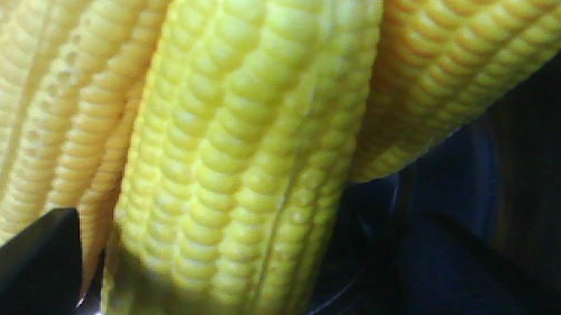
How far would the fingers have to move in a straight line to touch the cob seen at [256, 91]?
approximately 4.2 centimetres
